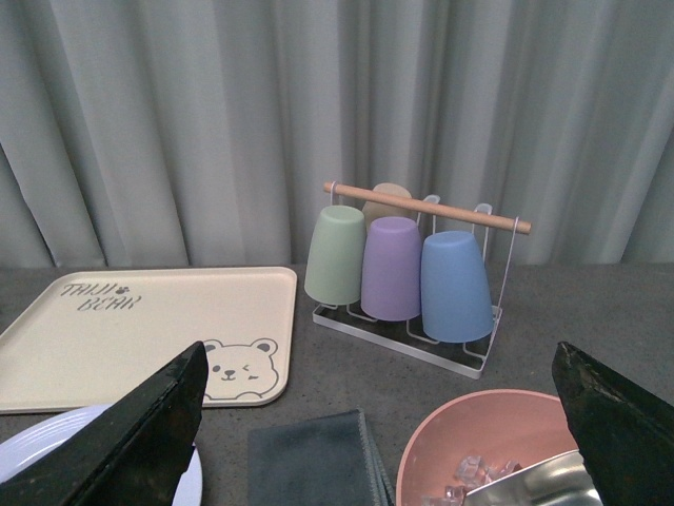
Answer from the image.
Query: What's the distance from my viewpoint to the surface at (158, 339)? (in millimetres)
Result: Estimated at 552 mm.
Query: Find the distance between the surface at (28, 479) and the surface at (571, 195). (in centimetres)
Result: My estimate is 75.0 cm.
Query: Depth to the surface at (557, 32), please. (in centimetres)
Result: Roughly 56.3 cm from the viewpoint.
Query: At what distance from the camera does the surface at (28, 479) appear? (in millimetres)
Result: Maybe 60 mm.
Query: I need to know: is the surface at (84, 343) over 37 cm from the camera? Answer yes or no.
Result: Yes
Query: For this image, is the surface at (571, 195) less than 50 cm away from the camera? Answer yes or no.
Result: No
